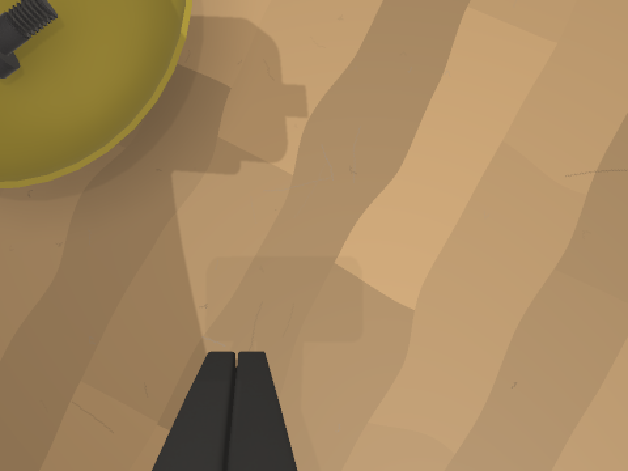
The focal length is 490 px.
true distance pixel column 191, row 346 to the bolt located at column 3, row 35:
7 inches
d(the bowl located at column 26, row 107, pixel column 415, row 186):
8 inches
camera-to-bolt located at column 3, row 35 distance:
9 inches
